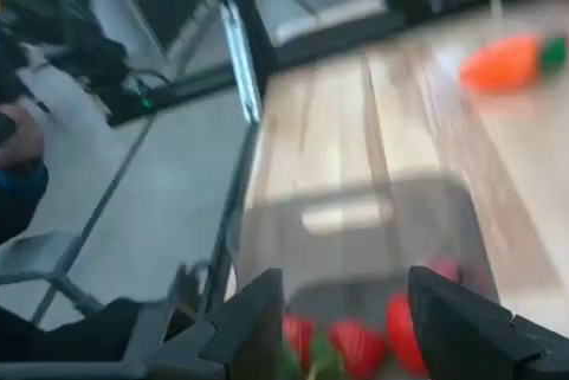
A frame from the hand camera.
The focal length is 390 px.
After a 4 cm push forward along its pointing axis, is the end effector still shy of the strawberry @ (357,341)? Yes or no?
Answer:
Yes
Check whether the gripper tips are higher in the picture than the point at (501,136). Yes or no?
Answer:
No
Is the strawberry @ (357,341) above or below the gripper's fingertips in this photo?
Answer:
Below
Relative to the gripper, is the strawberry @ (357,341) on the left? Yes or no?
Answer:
No
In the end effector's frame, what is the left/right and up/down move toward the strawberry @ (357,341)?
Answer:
1.6 cm to the right, then 8.5 cm down
